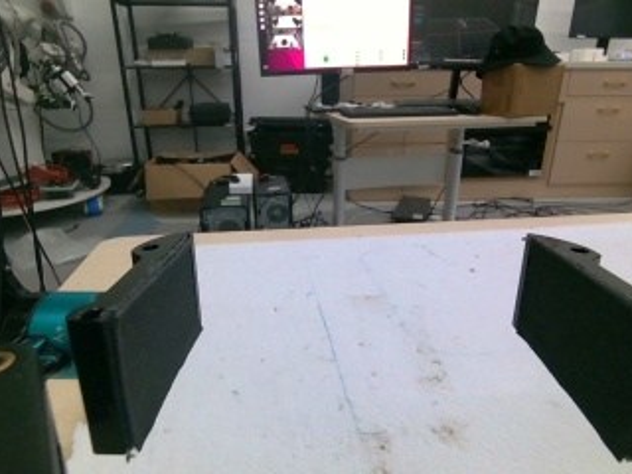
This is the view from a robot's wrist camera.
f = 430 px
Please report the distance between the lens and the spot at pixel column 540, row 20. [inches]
112.1 inches.
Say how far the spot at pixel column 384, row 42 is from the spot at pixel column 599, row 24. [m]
2.058 meters.
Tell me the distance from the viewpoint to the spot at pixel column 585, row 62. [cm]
263.0 centimeters.
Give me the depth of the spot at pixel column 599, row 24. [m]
2.820 meters.
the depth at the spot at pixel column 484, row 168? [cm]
287.5 centimeters.
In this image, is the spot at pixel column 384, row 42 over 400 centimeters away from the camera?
No.
